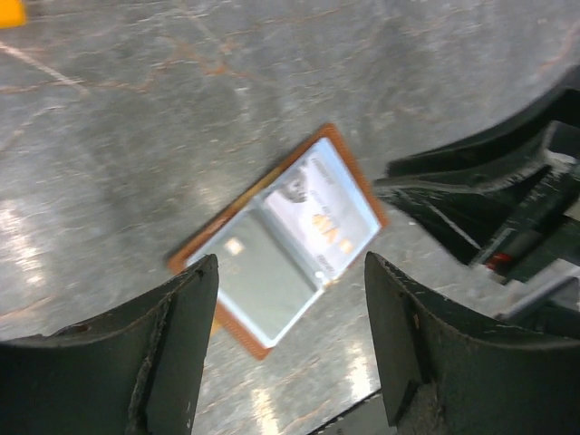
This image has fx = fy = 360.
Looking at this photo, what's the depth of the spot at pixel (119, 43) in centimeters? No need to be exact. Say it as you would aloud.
Twenty centimetres
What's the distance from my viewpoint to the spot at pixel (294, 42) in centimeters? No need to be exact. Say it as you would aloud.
Twenty-five centimetres
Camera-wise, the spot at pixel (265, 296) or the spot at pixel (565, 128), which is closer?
The spot at pixel (565, 128)
